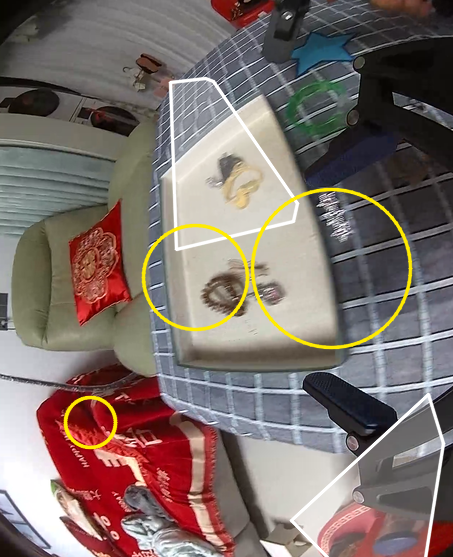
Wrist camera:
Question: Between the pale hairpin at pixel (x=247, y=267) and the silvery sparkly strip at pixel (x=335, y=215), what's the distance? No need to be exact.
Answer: 4 in

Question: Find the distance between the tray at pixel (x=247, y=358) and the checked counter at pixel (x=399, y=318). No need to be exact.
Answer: 6 in

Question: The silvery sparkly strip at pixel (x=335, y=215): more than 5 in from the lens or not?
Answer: yes

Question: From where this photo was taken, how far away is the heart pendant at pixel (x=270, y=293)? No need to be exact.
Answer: 8 in

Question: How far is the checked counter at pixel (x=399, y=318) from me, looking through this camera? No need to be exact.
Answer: 5 in

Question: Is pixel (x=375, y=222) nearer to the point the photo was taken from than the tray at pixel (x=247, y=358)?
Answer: yes

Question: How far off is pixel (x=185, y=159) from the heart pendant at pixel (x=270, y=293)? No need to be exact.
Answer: 9 in

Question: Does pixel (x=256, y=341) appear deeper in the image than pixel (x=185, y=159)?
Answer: no

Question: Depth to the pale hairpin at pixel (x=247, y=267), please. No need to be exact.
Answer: 9 in

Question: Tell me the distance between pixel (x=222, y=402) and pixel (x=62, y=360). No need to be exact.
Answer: 55 in

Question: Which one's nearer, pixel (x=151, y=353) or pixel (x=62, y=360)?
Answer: pixel (x=151, y=353)

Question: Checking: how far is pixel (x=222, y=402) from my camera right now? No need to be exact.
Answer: 10 in

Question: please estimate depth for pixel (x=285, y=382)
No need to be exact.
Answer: 8 in

